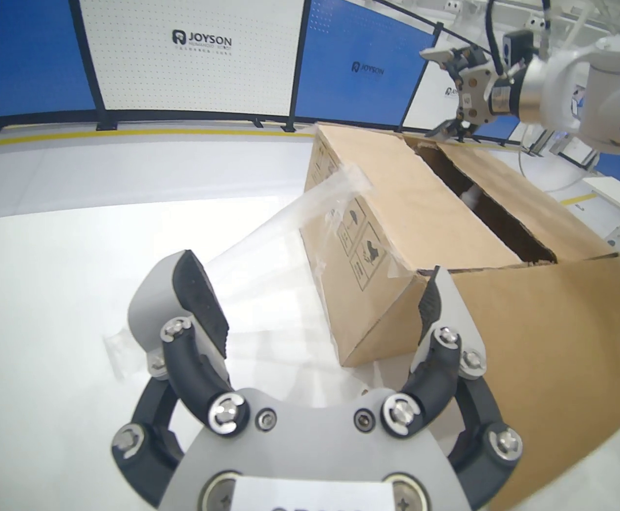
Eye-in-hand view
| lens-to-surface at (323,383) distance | 24cm. |
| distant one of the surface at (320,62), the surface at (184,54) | The surface at (320,62). |
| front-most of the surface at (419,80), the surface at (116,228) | The surface at (116,228). |
